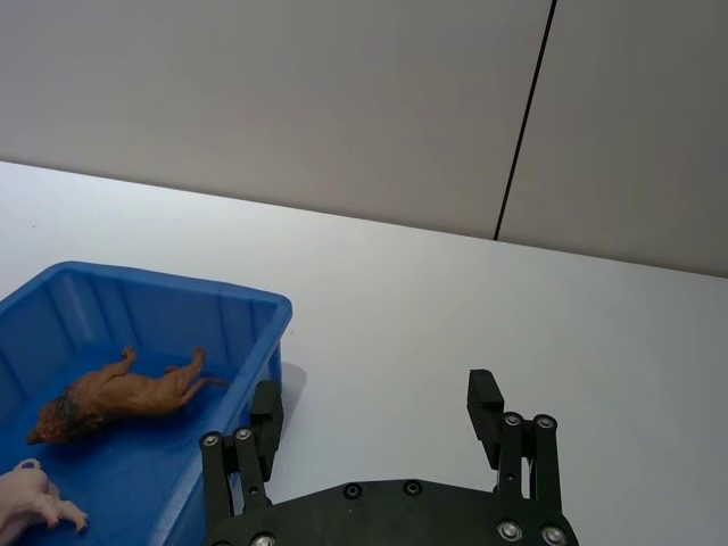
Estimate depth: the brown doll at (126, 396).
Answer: Judging by eye, the brown doll at (126, 396) is 10.9 in from the camera.
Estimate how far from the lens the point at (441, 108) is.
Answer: Relative to the camera, the point at (441, 108) sits at a depth of 18.0 in.
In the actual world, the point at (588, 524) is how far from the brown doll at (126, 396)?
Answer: The point at (588, 524) and the brown doll at (126, 396) are 11.3 in apart.
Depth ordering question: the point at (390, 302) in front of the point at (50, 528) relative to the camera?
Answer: No
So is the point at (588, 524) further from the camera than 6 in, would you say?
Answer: Yes
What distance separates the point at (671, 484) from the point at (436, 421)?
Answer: A straight line from the point at (671, 484) to the point at (436, 421) would be 5.9 in long.
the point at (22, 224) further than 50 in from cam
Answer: No
